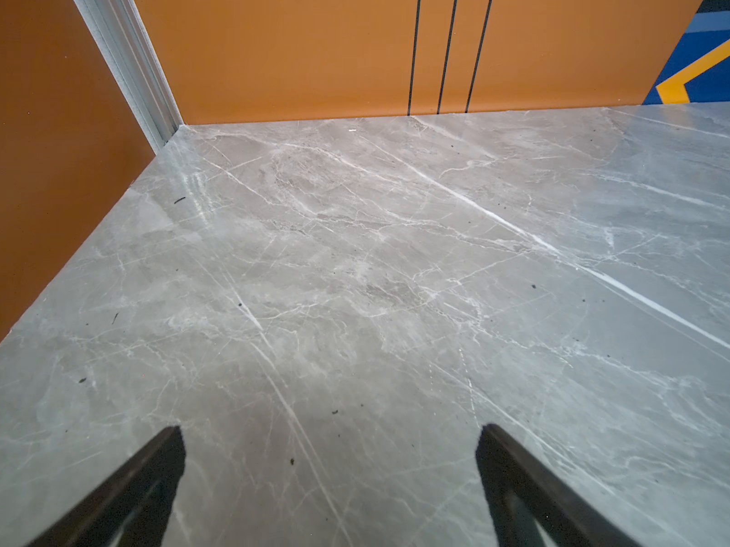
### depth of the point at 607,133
approximately 33.9cm

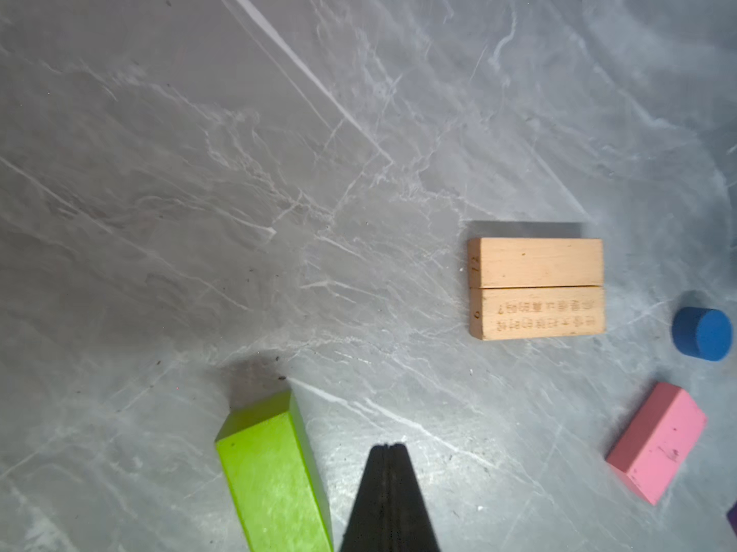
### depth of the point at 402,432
approximately 18.1cm

